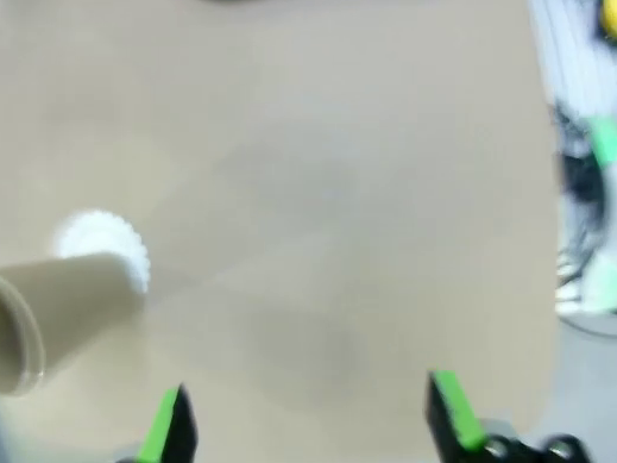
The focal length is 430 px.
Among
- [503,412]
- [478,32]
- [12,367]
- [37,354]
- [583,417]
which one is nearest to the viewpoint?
[37,354]

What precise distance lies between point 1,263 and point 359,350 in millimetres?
373

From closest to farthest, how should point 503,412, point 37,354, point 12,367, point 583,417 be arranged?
point 37,354, point 12,367, point 503,412, point 583,417

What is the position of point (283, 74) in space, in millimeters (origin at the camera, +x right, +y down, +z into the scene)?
(-19, -128, 337)

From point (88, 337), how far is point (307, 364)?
0.18 m

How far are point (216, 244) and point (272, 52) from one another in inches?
6.53

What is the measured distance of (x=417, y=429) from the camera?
1.188ft

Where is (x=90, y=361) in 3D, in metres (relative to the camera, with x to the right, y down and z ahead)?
(-0.214, 0.128, 0.378)

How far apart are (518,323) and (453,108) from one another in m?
0.19

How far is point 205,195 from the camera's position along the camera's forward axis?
13.89 inches

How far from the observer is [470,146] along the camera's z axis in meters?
0.33

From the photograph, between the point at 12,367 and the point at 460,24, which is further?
the point at 460,24

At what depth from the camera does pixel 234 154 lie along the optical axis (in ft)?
1.14

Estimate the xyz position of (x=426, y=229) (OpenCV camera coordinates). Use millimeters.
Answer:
(95, -2, 342)

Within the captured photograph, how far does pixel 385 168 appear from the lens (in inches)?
13.36

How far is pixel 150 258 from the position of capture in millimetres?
362

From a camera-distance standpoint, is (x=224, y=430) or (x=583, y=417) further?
(x=583, y=417)

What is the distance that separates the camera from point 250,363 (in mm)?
366

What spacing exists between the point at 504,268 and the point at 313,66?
0.752 ft

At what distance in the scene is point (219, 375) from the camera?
14.52 inches

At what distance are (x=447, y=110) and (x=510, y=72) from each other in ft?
0.22

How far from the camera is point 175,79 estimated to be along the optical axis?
0.34 metres

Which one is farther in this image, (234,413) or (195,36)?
(234,413)
